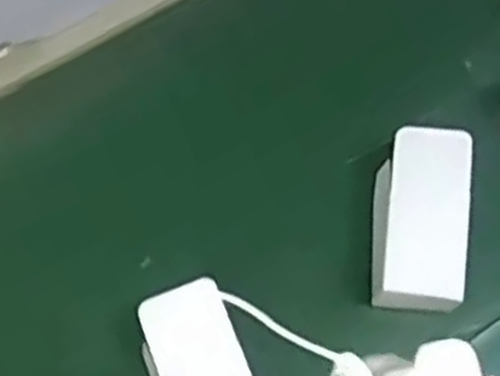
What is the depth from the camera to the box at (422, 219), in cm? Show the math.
Opposite edges: (425, 127), (418, 310)
Physical size parallel to the image plane ≈ 14.9 cm
Apparent size = √((425 - 418)² + (310 - 127)²) = 183 px
Focal length ≈ 830 px
Depth = focal length × physical size / apparent size = 830 × 14.9 / 183 = 67.6 cm
